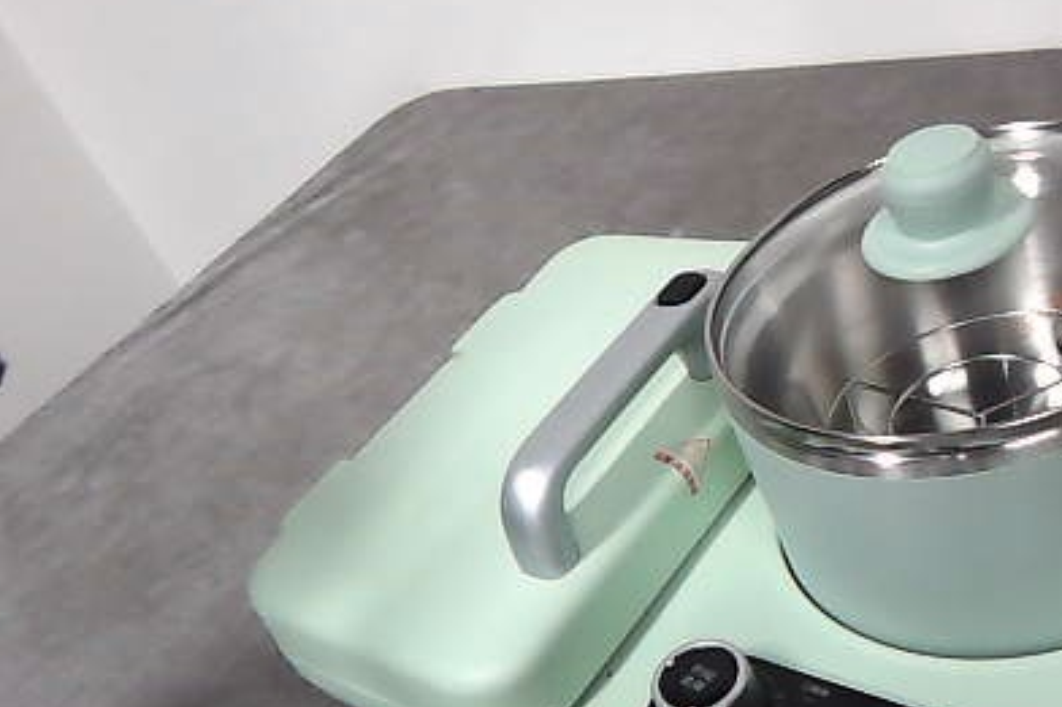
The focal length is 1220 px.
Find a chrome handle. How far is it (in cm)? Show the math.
Pixel: (665, 329)
Edge pixels: (513, 553), (713, 273)
Size in pixels = sqrt((713 - 513)^2 + (553 - 273)^2) = 344 px
True size ≈ 13.1 cm
Depth = focal length * true size / size in pixels = 1220 * 13.1 / 344 = 46.5 cm
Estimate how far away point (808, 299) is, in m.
0.41
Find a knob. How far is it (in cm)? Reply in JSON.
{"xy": [708, 694], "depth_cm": 38.2}
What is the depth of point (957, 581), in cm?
35.6
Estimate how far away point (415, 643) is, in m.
0.43
